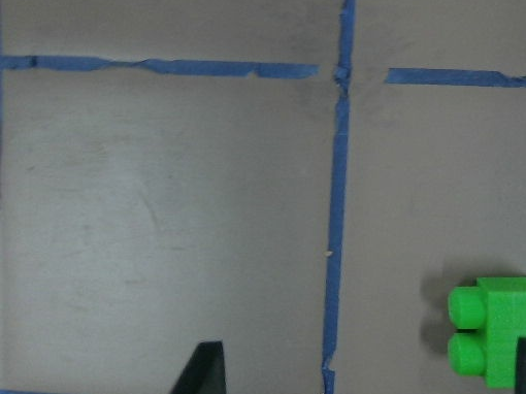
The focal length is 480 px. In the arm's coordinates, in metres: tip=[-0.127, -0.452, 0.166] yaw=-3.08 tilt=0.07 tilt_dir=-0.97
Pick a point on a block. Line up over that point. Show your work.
Block: pixel (496, 312)
Spot straight below the gripper: (360, 252)
Error right in the picture ≈ 0.082 m
Error up in the picture ≈ -0.030 m
Picture right, in the arm's axes = (cos(yaw), sin(yaw)) = (cos(-3.08), sin(-3.08)) = (-0.998, -0.062)
Picture up, in the arm's axes = (-sin(yaw), cos(yaw)) = (0.062, -0.998)
Move = error right × picture right + error up × picture up = 0.082 × (-0.998, -0.062) + (-0.030) × (0.062, -0.998) = (-0.084, 0.025) m
New position = tip + move = (-0.127, -0.452) + (-0.084, 0.025) = (-0.211, -0.427) m
Distance to move = √((-0.084)² + 0.025²) = 0.088 m
Lined up to begin with (within 0.02 m)? 0.088 ≥ 0.02, so no
